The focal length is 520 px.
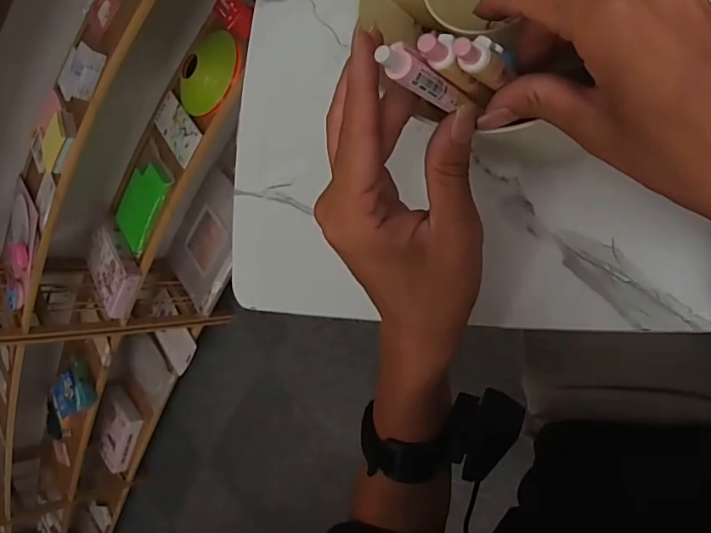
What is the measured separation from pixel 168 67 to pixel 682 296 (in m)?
1.107

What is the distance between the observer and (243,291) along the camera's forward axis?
0.440 m

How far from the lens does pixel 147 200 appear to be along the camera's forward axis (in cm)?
109.0

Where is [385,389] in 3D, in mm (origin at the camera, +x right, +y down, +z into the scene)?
(14, 67, 281)

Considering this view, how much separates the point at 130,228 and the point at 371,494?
0.997 metres

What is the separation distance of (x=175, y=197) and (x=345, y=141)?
0.921m

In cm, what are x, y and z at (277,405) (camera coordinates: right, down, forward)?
(-24.0, 40.0, 147.7)

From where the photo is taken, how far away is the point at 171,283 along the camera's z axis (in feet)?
4.963

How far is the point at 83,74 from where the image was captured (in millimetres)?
737

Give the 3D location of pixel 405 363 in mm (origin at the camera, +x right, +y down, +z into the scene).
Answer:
(23, 47, 253)

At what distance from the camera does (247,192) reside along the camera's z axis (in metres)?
0.436

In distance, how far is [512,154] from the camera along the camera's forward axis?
0.307m

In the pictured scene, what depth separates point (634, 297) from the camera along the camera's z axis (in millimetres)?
266

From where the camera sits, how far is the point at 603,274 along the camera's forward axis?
276mm

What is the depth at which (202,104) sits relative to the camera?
0.998m
